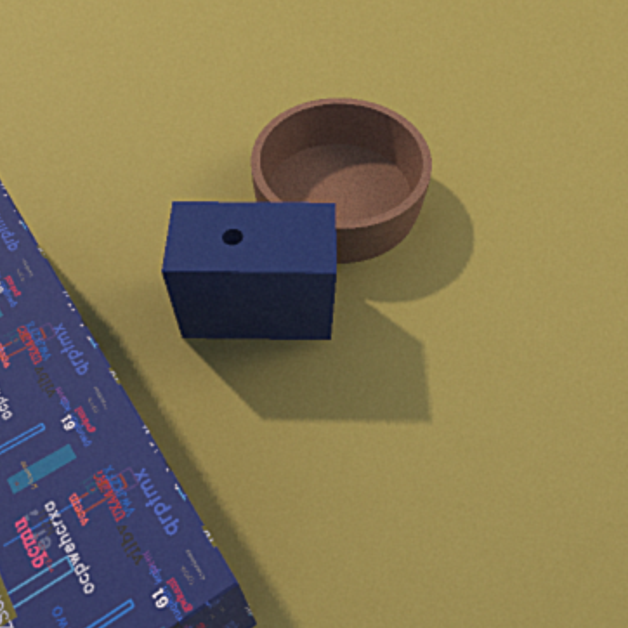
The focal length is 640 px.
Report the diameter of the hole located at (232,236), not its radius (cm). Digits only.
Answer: 0.9
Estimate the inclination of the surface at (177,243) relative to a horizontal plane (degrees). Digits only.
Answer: 0
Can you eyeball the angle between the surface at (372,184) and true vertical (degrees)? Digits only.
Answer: 90
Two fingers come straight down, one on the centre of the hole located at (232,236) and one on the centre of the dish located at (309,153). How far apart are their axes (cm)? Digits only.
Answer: 8.2
